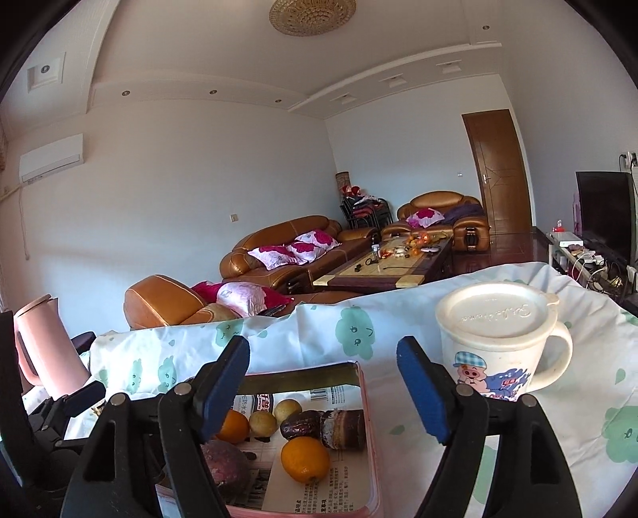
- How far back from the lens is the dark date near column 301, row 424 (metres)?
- 0.170 m.
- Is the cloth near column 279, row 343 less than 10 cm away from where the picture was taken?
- No.
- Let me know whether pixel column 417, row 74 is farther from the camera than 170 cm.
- Yes.
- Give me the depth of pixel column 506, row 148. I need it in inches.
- 109.0 in.
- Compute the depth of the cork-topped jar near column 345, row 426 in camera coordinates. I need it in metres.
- 0.156 m.
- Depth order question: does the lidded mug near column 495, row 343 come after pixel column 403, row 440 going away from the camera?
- No.
